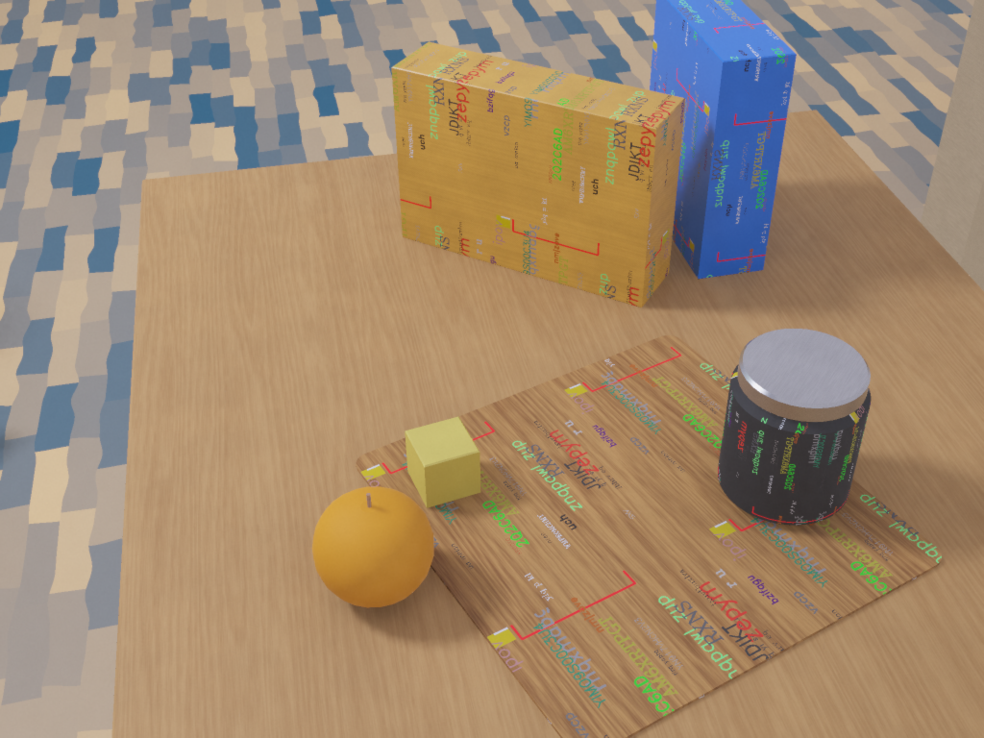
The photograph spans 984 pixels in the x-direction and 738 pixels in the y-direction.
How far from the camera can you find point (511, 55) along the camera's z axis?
3281 millimetres

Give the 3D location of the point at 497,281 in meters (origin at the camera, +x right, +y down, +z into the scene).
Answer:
(0.005, -0.076, 1.042)

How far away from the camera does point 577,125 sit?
0.939m

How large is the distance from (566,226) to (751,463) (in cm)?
30.1

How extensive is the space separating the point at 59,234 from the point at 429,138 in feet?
5.857

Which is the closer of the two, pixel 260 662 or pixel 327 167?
pixel 260 662

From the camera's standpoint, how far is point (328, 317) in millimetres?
1002

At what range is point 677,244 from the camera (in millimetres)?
1078

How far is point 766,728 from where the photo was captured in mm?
683

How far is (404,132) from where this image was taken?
40.49 inches

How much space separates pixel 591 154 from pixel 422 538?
36.7 centimetres

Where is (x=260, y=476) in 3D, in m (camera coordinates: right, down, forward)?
(-0.163, 0.076, 0.852)

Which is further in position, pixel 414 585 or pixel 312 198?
pixel 312 198

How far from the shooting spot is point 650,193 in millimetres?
940

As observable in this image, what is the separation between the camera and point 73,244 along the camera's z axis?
254.4 cm

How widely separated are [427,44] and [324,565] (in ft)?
1.647

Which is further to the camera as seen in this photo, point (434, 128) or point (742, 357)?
point (434, 128)
